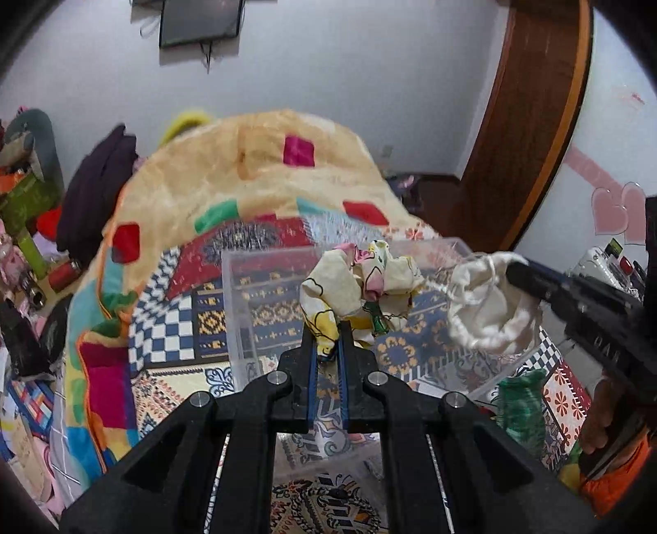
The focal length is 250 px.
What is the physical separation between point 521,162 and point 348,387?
207.3cm

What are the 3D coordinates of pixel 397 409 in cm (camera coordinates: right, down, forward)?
(2.0, 4.2, 6.3)

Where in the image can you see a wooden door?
(534, 123)

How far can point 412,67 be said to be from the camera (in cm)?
120.6

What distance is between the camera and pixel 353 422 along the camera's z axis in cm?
6.5

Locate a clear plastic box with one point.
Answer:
(263,263)

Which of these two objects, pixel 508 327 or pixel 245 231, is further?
pixel 245 231

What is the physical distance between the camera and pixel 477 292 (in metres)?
0.163

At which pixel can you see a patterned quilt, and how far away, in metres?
[172, 287], 0.269 metres

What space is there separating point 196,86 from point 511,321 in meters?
1.469

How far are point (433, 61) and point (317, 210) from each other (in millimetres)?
1670

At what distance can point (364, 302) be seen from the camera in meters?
0.129

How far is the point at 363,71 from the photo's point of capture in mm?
1165

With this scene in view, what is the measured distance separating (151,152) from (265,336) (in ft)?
4.681

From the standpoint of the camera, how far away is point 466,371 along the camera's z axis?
211 mm

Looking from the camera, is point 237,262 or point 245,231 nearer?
point 237,262

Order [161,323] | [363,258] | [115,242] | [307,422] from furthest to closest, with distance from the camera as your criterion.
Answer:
[115,242] → [161,323] → [363,258] → [307,422]

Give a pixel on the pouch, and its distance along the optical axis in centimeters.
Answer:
(488, 304), 16.2 centimeters

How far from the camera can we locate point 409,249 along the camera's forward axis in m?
0.262

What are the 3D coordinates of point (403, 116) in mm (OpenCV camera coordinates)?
(516, -1031, 1485)

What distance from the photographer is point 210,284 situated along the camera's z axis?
24.9 cm
